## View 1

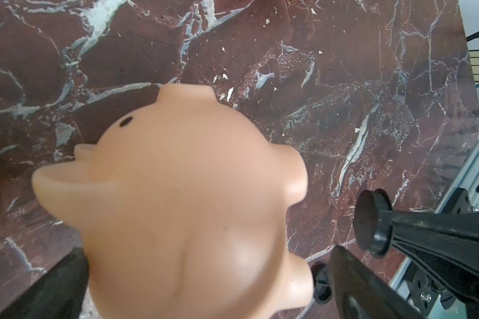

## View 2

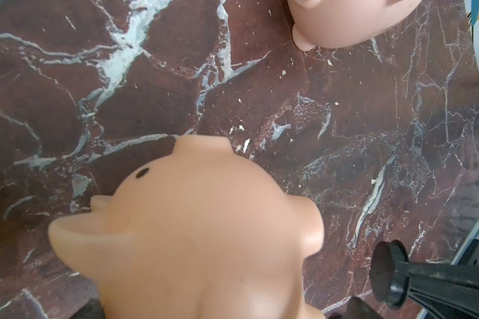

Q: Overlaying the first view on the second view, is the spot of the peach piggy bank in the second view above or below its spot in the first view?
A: below
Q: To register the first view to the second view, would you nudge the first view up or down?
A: down
